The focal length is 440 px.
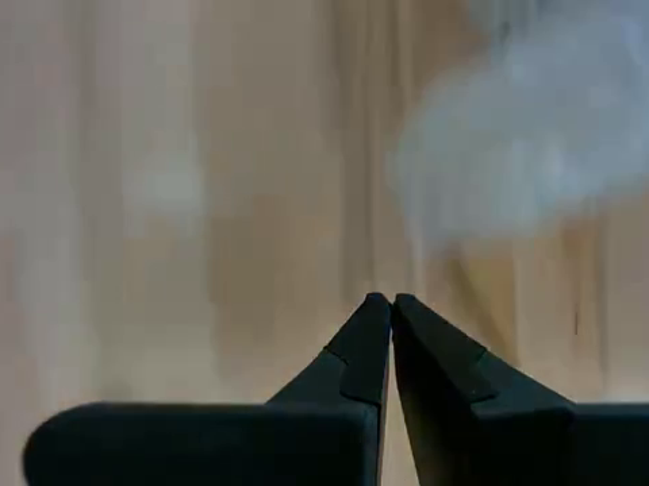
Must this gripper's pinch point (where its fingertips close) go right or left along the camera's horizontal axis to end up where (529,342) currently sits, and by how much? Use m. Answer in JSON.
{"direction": "right", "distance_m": 0.071}

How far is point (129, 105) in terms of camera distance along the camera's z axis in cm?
15.3

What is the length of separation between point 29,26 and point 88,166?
0.047 m

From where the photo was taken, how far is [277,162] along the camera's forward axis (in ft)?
0.534

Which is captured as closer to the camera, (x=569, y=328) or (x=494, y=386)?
(x=494, y=386)

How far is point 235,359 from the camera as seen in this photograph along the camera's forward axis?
16.1cm

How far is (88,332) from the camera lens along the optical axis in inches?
5.97

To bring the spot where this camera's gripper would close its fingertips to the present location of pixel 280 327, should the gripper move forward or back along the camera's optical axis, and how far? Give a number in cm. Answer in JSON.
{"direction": "forward", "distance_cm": 5.7}

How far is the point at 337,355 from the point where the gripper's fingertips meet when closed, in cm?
4.0

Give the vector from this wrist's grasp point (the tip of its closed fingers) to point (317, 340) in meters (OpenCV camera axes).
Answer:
(-0.022, 0.018, 0.060)

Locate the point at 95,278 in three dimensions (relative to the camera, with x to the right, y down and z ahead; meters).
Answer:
(-0.076, 0.012, 0.152)

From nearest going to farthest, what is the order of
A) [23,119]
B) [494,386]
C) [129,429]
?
[129,429], [494,386], [23,119]

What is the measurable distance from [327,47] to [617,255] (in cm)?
16.0

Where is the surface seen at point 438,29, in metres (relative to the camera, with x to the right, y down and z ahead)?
(0.047, -0.087, 0.174)

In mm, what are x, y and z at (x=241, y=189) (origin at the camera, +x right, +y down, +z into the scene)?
(-29, -19, 161)

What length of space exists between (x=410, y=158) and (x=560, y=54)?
3.45 inches

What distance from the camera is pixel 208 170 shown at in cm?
15.8

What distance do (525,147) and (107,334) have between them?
0.178 m

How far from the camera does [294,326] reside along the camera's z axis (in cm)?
16.5

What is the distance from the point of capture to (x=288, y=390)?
6.2cm

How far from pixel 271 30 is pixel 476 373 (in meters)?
0.144

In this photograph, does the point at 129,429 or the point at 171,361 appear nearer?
the point at 129,429

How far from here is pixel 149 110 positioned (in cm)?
15.4

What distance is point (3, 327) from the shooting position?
5.77 inches

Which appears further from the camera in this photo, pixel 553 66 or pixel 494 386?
pixel 553 66

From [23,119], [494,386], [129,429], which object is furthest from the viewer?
[23,119]

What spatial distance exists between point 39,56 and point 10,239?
0.060 metres
